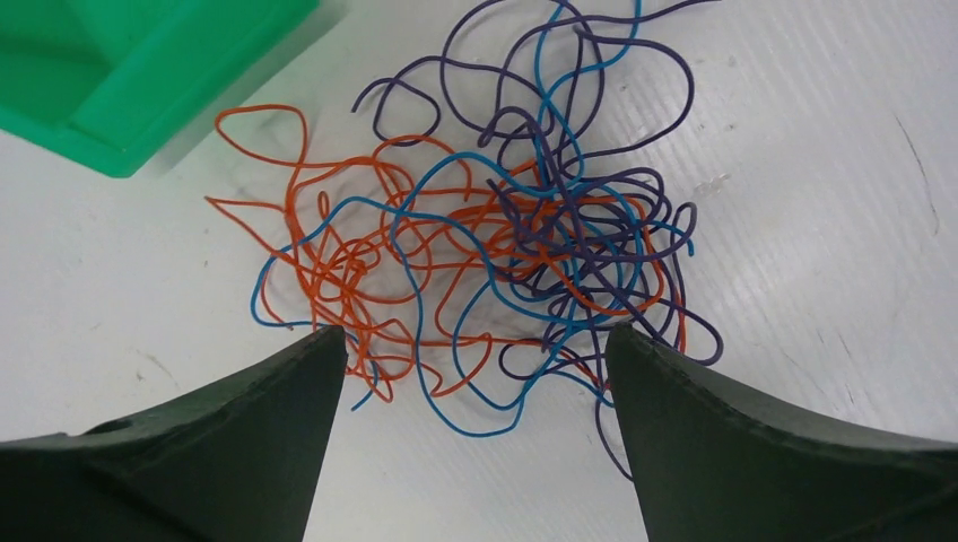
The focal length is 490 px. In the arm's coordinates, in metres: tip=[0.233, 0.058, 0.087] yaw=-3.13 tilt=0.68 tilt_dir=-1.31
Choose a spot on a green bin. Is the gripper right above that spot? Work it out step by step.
Green bin: at (88, 50)
Spot straight below the gripper: (499, 280)
Error right in the picture ≈ -0.188 m
Error up in the picture ≈ 0.100 m
Picture right, in the arm's axes = (cos(yaw), sin(yaw)) = (cos(-3.13), sin(-3.13)) = (-1.000, -0.012)
Picture up, in the arm's axes = (-sin(yaw), cos(yaw)) = (0.012, -1.000)
Move = error right * picture right + error up * picture up = -0.188 * (-1.000, -0.012) + 0.100 * (0.012, -1.000) = (0.189, -0.098) m
Target = tip + move = (0.233, 0.058) + (0.189, -0.098) = (0.422, -0.040) m
Length of the move = sqrt(0.189^2 + (-0.098)^2) = 0.213 m
Lined up (within 0.02 m)? 0.213 >= 0.02, so no
